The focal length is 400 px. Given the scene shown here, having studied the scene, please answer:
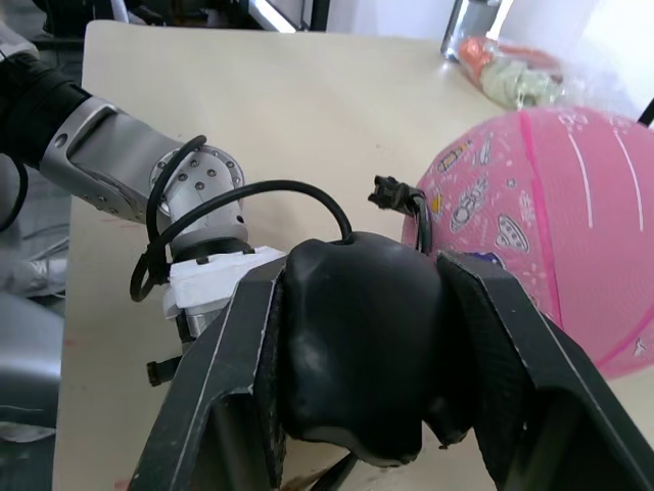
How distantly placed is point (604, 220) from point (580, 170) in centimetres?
2.7

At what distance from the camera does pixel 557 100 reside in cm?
58.6

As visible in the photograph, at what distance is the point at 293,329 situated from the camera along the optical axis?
0.236ft

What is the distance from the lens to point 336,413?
66mm

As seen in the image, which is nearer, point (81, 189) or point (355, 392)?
point (355, 392)

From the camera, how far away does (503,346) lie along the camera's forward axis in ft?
0.206

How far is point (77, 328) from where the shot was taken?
0.829ft

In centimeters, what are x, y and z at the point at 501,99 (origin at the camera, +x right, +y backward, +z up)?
(28.7, -64.1, 23.2)

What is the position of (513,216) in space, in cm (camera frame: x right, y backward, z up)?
(9.4, -19.7, 1.3)

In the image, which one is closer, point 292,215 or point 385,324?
point 385,324

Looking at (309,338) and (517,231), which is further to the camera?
(517,231)

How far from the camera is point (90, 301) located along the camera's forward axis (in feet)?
0.885

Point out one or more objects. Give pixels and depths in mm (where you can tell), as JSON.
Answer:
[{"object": "black handle", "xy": [358, 339], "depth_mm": 70}, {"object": "needle", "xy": [392, 191]}]

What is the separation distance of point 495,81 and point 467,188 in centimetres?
52.4

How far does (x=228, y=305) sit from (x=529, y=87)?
68.6 cm

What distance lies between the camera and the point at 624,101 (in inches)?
24.48

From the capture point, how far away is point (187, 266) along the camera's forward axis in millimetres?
187

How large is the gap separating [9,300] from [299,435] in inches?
17.92
